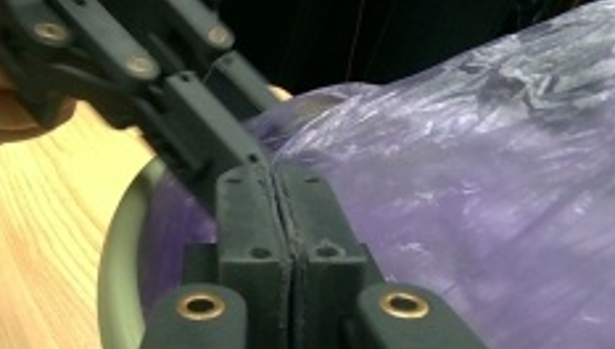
| the spot at (204, 257) depth value (centimetres) | 9.0 |
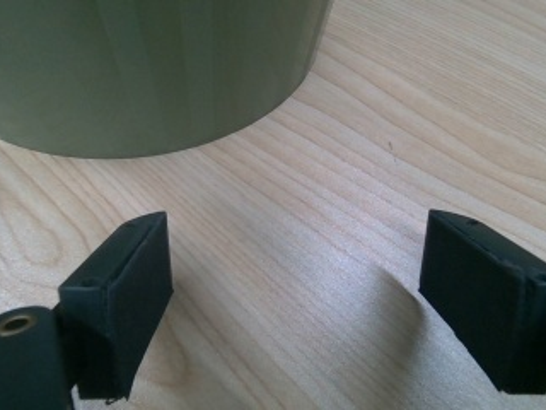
| the spot at (517, 219) depth value (centimetres) | 12.5 |
